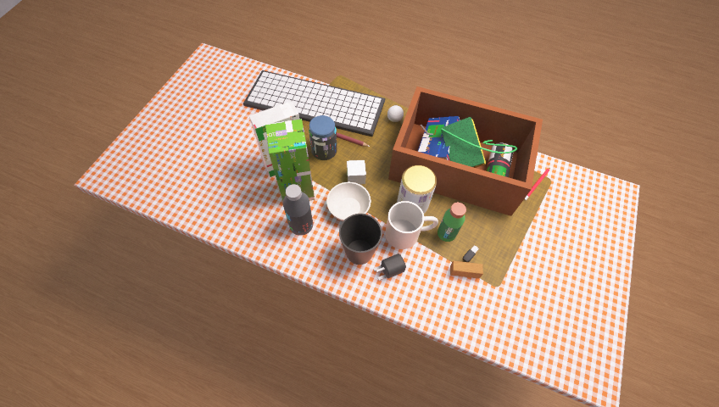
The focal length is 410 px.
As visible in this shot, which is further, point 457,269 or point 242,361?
point 242,361

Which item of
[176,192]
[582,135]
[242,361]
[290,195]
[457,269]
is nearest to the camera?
[290,195]

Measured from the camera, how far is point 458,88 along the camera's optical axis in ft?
6.891

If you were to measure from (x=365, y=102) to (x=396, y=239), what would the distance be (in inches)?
16.50

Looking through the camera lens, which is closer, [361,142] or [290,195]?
[290,195]

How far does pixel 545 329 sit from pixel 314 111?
743 mm

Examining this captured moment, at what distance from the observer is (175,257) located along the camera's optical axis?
162.4cm

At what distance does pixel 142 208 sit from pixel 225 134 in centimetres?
26.9

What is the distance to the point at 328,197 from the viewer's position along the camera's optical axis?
3.030ft

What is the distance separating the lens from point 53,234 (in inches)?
65.42

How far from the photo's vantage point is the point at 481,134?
1.025 meters

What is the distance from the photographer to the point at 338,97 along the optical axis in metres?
1.097

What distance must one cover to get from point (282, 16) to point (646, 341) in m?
2.338

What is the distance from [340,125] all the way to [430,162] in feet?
0.948

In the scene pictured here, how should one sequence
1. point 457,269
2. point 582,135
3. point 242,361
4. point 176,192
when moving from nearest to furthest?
1. point 457,269
2. point 176,192
3. point 242,361
4. point 582,135

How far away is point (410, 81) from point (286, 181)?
4.734 feet

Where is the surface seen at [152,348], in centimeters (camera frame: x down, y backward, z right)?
(51.8, -145.5, -73.9)

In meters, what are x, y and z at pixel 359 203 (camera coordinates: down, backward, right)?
(0.001, -0.953, -0.001)

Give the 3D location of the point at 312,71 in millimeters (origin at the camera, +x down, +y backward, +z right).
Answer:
(-691, -2139, -247)

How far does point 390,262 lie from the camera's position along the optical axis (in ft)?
2.780

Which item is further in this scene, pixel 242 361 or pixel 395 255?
pixel 242 361

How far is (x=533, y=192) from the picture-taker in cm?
98.2

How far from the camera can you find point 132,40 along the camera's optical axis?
2.228m
